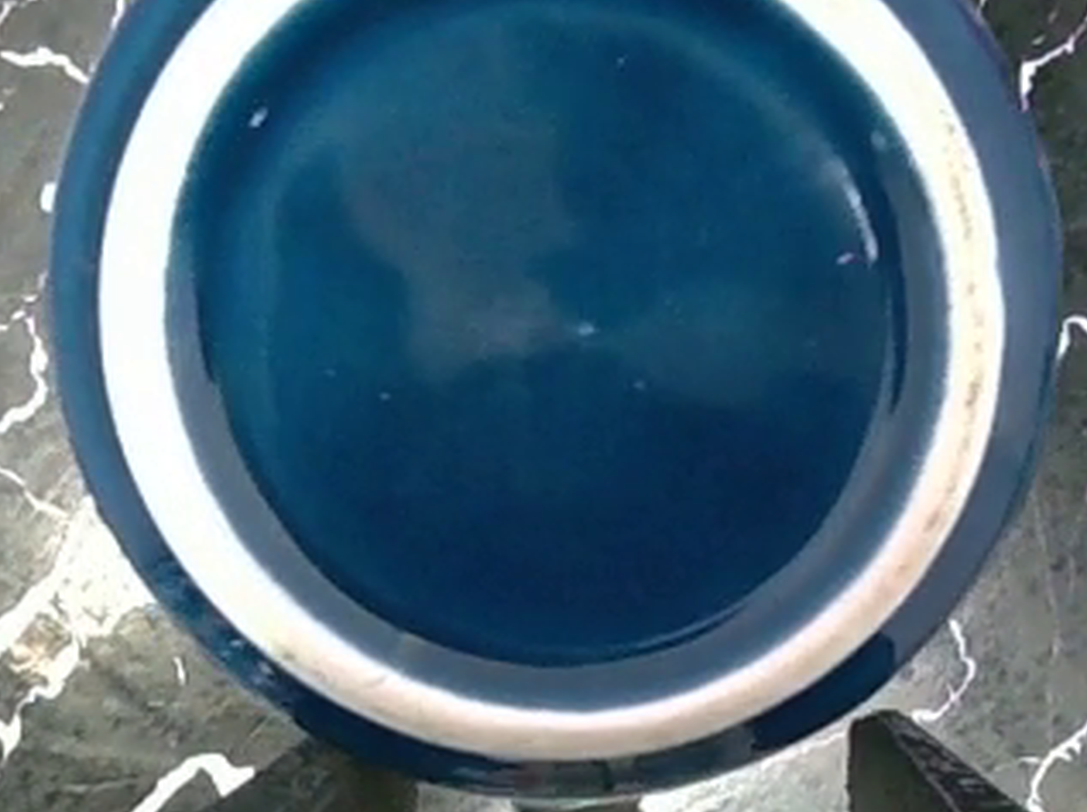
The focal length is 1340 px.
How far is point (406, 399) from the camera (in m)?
0.118
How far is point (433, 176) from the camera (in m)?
0.113
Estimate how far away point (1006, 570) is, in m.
0.197
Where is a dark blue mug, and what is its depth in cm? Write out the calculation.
Pixel: (557, 251)
Opposite edges: (53, 291), (1054, 291)
Apparent span = 1054 - 53 = 1001 px
Physical span: about 8.4 cm
Distance from the camera = focal length * physical span / apparent span = 1340 * 8.4 / 1001 = 11.2 cm
